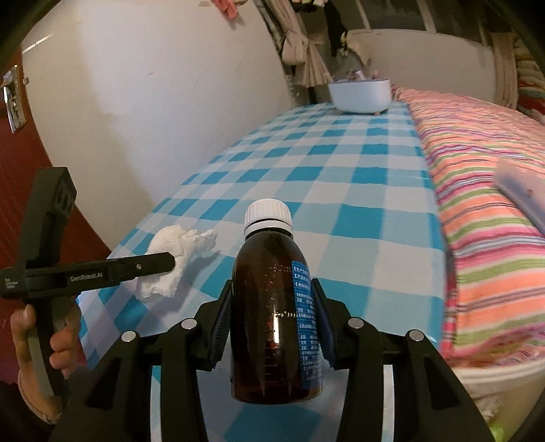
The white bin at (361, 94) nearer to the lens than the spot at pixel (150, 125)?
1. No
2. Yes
2. Yes
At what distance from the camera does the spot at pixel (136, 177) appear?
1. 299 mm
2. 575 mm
2. 575 mm
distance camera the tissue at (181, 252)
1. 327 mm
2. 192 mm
2. 192 mm
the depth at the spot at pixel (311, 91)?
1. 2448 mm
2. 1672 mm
2. 1672 mm
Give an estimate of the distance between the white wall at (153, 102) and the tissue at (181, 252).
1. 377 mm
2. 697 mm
2. 697 mm
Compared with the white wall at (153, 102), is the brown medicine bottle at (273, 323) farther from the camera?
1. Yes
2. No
2. No
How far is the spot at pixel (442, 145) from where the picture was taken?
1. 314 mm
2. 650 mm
1. 314 mm
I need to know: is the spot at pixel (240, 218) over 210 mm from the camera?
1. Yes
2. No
1. Yes
